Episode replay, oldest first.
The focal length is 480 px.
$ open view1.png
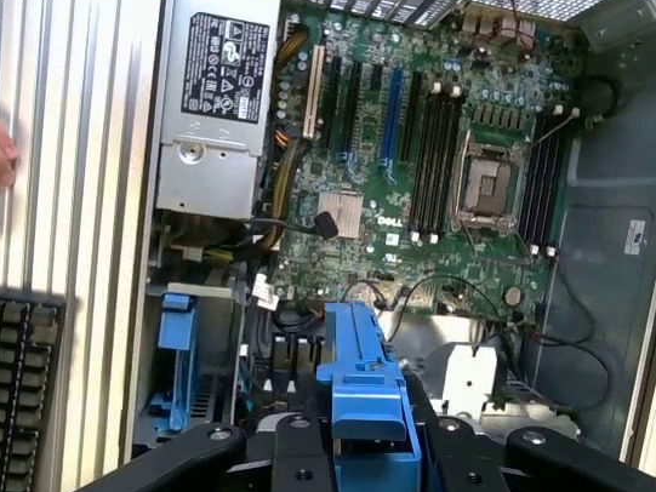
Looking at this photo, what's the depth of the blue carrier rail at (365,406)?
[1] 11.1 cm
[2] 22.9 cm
1
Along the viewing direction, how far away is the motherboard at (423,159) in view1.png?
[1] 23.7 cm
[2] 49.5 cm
2
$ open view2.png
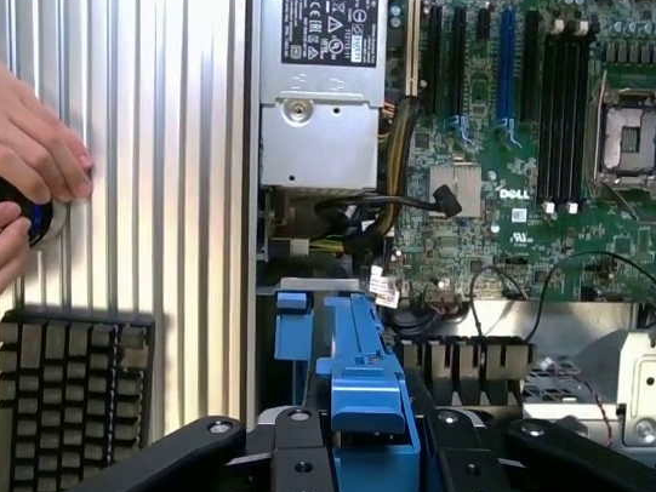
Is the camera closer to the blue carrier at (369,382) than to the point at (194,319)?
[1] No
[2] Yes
2
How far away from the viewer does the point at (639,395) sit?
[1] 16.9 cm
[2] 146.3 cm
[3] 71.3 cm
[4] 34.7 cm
4
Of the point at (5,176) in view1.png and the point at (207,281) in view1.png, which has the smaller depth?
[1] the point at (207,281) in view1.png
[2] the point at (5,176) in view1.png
1
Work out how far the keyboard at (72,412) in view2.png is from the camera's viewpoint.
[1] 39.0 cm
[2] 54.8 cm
1
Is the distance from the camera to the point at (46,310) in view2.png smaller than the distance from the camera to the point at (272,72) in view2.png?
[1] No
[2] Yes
1
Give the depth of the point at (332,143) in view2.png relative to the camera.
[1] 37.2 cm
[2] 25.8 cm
2
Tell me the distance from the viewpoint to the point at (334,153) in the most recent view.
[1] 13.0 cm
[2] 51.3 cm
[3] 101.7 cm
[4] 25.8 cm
4
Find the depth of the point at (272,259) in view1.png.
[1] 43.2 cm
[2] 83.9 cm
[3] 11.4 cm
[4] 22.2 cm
1
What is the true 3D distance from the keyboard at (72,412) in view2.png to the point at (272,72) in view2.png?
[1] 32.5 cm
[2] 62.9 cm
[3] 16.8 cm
1
